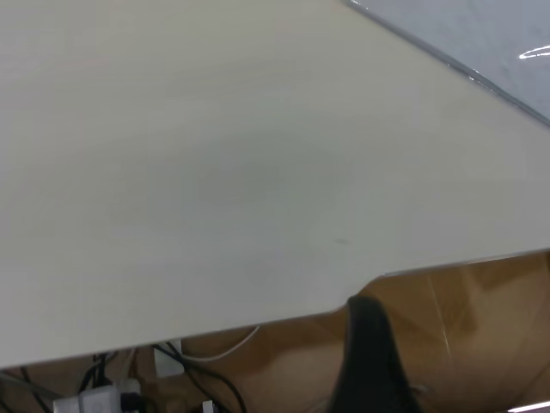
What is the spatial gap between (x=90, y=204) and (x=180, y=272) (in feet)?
0.322

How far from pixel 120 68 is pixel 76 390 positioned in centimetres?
97.1

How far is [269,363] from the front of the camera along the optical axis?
124.6 centimetres

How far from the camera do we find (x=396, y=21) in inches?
20.38

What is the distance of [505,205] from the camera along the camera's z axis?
1.540 feet

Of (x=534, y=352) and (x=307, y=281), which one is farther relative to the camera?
(x=534, y=352)

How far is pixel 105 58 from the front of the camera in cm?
49.1

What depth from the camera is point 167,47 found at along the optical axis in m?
0.497

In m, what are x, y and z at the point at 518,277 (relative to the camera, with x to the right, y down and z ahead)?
(0.550, 0.150, 1.230)

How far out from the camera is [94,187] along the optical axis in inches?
17.96

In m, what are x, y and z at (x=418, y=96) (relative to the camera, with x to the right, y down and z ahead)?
(0.128, -0.109, 0.496)

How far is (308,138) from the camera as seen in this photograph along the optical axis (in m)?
0.479

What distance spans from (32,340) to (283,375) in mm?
892

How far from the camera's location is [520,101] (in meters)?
0.499

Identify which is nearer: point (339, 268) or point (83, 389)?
point (339, 268)

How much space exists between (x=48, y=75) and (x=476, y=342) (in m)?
1.042

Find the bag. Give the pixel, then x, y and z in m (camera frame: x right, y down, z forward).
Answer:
(490, 33), at (0.204, -0.175, 0.518)
